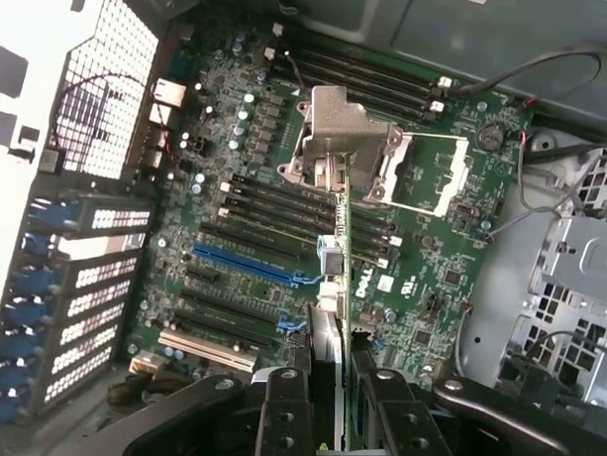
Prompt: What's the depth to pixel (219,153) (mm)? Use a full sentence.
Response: The camera sees pixel (219,153) at a depth of 341 mm.

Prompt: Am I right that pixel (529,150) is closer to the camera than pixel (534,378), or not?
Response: No.

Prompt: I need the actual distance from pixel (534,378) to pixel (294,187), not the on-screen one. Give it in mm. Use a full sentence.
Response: In the real scene, pixel (534,378) and pixel (294,187) are separated by 230 mm, point to point.

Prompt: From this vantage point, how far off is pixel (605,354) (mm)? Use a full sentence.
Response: From the viewpoint of this photo, pixel (605,354) is 262 mm away.

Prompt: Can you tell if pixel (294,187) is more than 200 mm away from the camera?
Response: Yes.

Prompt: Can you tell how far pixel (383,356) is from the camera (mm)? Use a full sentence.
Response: Looking through the camera, pixel (383,356) is about 341 mm away.

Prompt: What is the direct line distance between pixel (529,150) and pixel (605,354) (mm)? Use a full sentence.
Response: In the real scene, pixel (529,150) and pixel (605,354) are separated by 176 mm, point to point.

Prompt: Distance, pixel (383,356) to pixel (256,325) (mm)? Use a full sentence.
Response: In the real scene, pixel (383,356) and pixel (256,325) are separated by 115 mm, point to point.

